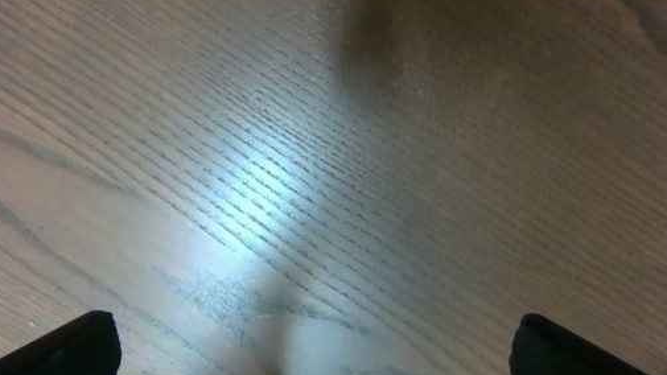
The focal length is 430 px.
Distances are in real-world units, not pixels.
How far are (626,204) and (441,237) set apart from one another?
82mm

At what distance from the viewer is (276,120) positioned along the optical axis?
20.1 centimetres

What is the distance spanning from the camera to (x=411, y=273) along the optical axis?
0.725ft

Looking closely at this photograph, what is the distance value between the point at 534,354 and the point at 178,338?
219mm

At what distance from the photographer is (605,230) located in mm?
203

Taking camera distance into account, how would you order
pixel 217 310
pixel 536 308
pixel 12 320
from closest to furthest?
pixel 536 308
pixel 217 310
pixel 12 320

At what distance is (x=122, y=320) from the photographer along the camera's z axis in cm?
25.2

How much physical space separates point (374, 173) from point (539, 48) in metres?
0.087

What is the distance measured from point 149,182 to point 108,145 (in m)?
0.028

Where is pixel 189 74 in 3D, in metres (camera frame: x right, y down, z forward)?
(-0.068, -0.053, 0.198)

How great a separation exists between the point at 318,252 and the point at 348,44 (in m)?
0.103

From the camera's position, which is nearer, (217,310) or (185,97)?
(185,97)

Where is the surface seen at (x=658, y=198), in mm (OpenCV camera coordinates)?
(144, 5, 196)

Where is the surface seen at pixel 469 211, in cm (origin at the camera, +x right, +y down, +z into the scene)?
(6.4, 1.2, 20.7)

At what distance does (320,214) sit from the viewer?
0.705 ft

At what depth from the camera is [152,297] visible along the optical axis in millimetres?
244

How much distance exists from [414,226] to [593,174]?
8.2 cm

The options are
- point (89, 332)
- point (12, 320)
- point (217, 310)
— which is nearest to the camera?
point (89, 332)

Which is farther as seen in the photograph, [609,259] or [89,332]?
[609,259]

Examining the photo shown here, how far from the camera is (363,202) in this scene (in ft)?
0.690

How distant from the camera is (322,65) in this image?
19.1 centimetres

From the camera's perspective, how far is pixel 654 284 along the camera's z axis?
0.689 feet

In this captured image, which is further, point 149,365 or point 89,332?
point 149,365
